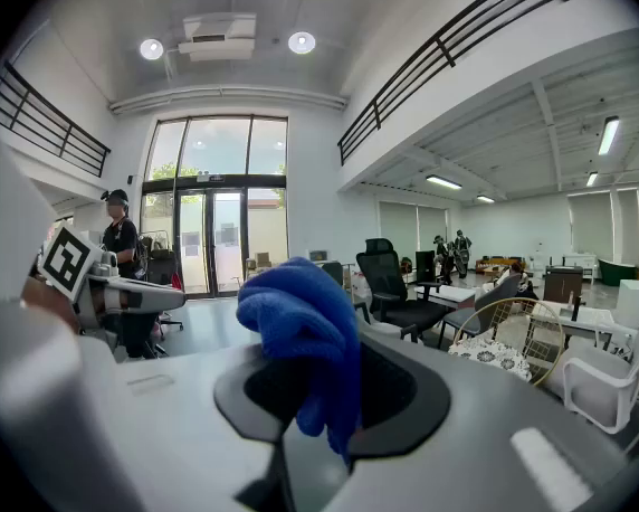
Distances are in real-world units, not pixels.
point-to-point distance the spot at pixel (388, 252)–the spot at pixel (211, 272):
3.60 m.
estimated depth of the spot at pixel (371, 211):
4.06 m.
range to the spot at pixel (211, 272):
3.46 m.
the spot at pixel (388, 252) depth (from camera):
1.67 m.
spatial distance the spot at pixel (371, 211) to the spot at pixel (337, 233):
1.08 m.
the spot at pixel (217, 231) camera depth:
3.47 m.
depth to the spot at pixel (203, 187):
3.27 m.
